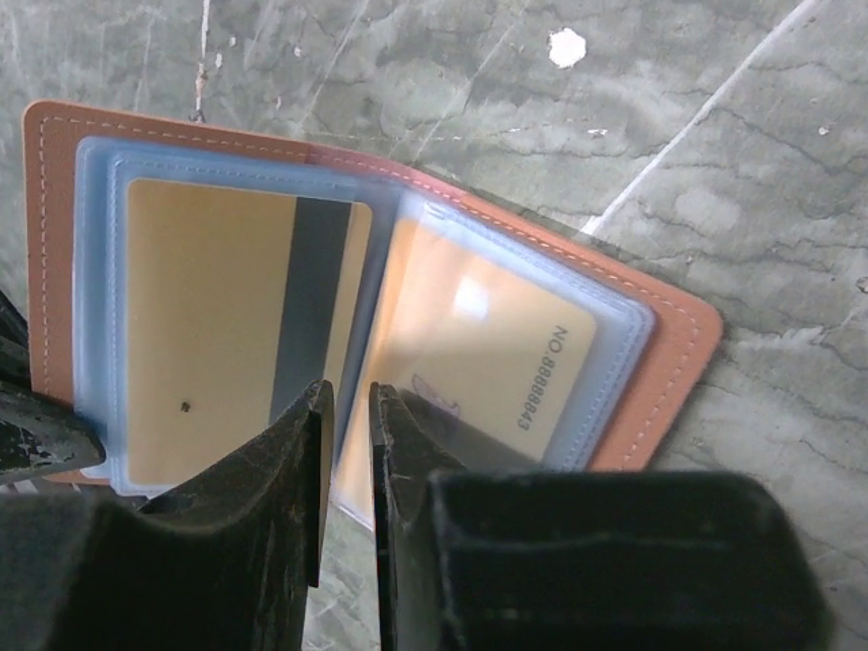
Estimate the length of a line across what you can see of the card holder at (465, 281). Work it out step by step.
Physical size ≈ 14.0 cm
Opposite edges: (30, 287), (684, 395)
Size in pixels = √((684 − 30)² + (395 − 287)²) = 663 px
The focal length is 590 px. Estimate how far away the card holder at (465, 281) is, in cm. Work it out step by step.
Depth = focal length × physical size / size in pixels = 590 × 14.0 / 663 = 12.5 cm
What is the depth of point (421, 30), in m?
0.131
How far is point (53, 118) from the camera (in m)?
0.118
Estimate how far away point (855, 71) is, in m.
0.084
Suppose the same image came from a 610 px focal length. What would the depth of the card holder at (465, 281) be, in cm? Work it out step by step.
Depth = focal length × physical size / size in pixels = 610 × 14.0 / 663 = 12.9 cm
